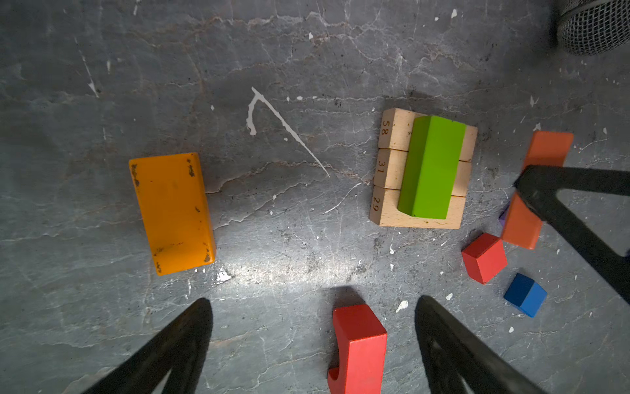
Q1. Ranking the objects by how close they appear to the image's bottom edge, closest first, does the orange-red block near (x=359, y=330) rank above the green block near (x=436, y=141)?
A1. Yes.

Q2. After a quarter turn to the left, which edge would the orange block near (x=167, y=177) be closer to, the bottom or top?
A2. Bottom.

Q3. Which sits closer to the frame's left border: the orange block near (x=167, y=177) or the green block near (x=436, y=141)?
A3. The orange block.

